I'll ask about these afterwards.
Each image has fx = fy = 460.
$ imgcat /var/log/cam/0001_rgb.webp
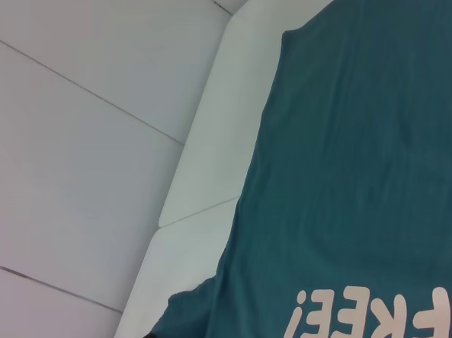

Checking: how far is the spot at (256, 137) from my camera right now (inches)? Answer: 28.3
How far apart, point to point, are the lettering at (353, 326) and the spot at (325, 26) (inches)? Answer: 18.0
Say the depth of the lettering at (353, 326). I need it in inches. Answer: 14.9
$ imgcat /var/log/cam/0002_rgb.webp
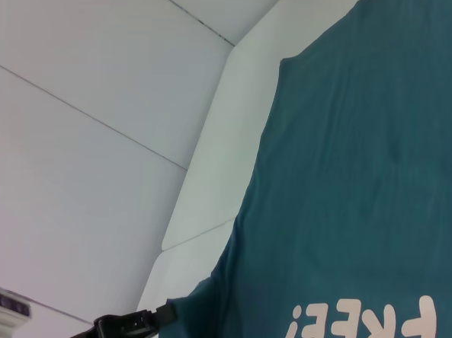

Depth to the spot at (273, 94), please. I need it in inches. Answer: 32.1
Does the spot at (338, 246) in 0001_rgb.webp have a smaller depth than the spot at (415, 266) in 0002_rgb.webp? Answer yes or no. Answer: No
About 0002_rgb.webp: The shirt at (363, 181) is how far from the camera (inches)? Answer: 18.6
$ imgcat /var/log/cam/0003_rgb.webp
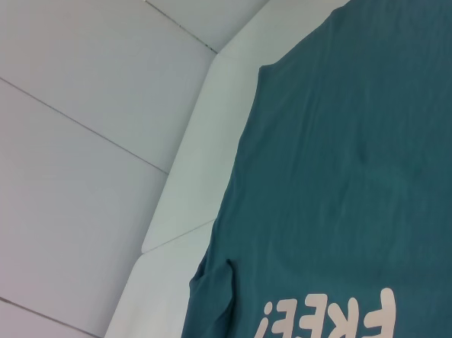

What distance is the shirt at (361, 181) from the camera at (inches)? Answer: 17.6
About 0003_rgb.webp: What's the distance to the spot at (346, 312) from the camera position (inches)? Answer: 14.8
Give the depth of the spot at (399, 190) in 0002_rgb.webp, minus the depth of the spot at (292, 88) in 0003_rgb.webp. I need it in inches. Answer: -11.1
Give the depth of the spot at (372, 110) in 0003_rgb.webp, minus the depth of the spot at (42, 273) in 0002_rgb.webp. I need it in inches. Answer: -14.0
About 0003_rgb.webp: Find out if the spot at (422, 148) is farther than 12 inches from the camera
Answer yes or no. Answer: Yes
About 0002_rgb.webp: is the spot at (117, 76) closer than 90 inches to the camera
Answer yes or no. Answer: Yes
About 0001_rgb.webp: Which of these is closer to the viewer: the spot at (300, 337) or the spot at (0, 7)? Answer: spot at (300, 337)
